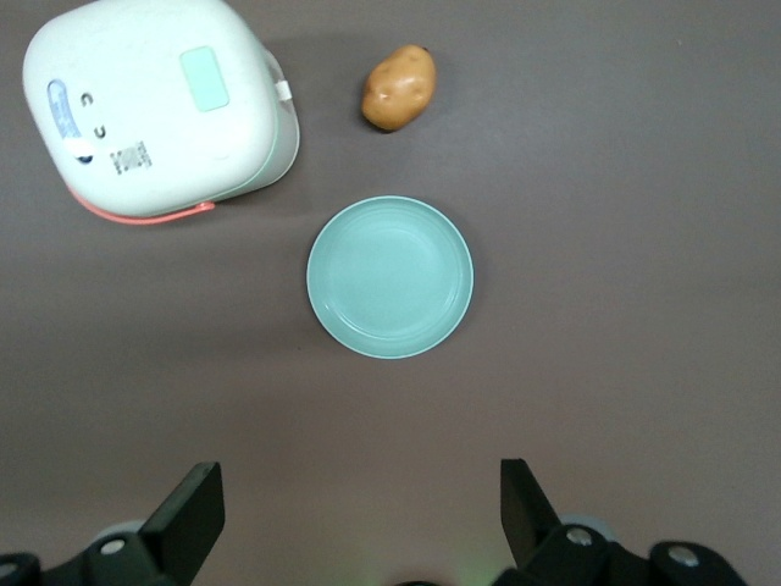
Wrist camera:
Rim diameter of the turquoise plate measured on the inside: 0.180m
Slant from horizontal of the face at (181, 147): 4°
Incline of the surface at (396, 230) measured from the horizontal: 2°
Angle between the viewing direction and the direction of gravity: 13°
